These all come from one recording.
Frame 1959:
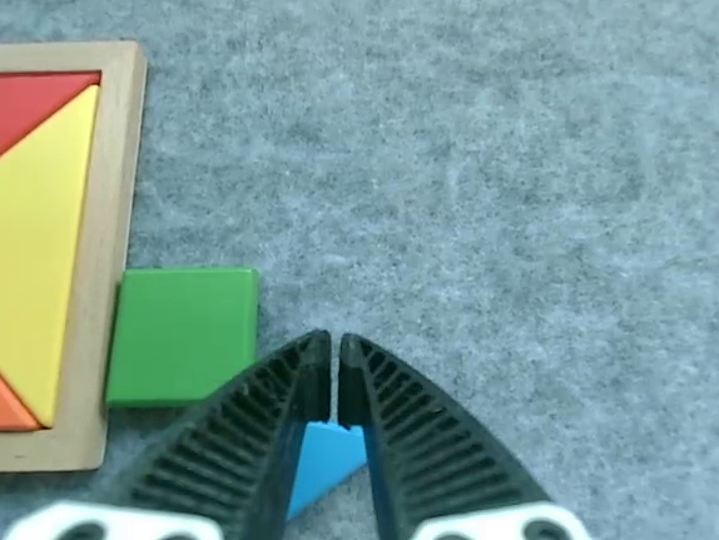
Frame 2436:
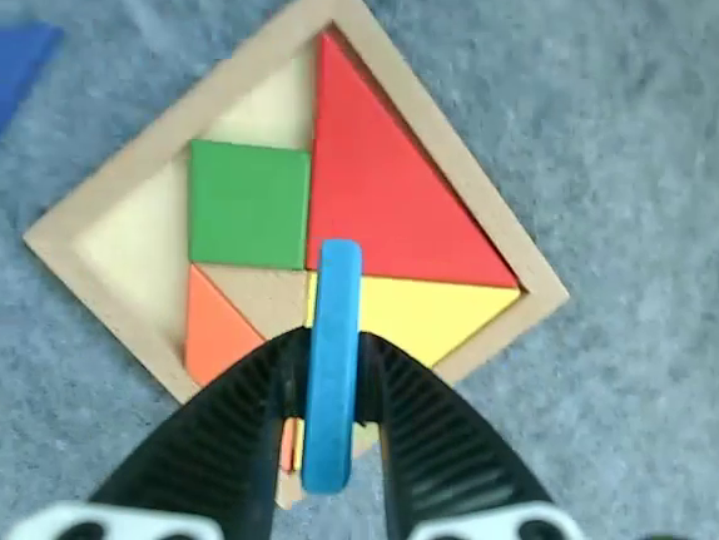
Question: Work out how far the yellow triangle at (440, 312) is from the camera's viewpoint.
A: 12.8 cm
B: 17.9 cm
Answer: B

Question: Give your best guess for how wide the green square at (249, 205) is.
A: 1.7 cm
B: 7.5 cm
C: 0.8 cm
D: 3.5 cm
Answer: D

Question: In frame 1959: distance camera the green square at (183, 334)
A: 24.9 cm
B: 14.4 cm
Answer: B

